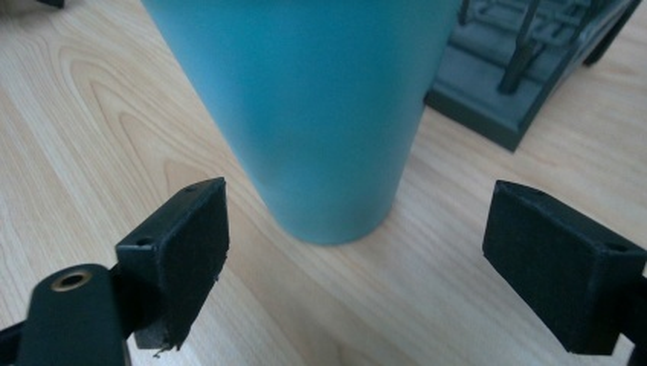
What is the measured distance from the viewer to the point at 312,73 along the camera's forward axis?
66 mm

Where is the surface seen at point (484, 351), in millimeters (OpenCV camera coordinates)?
(56, 58, 113)

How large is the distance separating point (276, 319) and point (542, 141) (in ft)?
0.502

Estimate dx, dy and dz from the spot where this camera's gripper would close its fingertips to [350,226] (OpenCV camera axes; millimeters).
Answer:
(2, 10, 16)

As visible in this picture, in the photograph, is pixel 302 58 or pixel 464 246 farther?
pixel 464 246

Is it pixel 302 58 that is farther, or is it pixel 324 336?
pixel 324 336

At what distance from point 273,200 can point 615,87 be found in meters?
0.201

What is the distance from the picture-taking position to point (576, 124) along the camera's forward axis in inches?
6.72

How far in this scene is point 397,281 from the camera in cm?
13.0

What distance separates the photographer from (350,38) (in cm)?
6.0

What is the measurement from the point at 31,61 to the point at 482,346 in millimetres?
344

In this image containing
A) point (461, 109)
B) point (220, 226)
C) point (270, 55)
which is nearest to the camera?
point (270, 55)

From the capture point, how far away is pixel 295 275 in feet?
0.444

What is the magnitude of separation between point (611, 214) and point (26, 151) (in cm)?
30.1

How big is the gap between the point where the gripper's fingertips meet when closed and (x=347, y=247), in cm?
3.5

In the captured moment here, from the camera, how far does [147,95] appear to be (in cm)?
21.5

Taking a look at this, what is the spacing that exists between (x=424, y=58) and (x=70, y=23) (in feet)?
1.113

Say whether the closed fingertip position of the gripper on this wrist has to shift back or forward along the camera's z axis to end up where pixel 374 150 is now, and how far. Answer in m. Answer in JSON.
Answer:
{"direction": "back", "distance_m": 0.019}

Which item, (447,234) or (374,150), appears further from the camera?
(447,234)

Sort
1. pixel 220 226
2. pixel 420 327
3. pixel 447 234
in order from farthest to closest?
pixel 447 234, pixel 420 327, pixel 220 226

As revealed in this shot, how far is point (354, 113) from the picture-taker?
0.078 m

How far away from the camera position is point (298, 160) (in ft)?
0.300

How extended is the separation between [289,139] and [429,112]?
4.92 inches

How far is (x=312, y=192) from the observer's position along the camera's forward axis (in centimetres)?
10.5

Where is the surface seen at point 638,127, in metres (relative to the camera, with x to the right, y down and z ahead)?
(0.159, -0.028, 0.166)

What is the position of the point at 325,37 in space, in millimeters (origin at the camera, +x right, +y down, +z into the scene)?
(1, -26, 59)

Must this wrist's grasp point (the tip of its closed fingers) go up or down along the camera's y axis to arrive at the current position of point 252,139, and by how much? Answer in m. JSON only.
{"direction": "up", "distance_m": 0.018}
